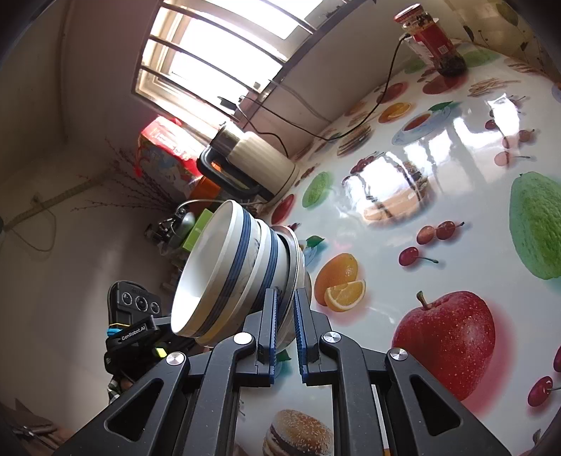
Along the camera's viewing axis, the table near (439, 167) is 18 cm out.
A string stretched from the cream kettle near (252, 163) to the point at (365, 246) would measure 39 cm.
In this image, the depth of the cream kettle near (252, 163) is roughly 52 cm.
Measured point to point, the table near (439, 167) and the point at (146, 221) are 134 cm apart.
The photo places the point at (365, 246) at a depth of 22 cm.
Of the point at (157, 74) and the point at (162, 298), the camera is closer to the point at (157, 74).
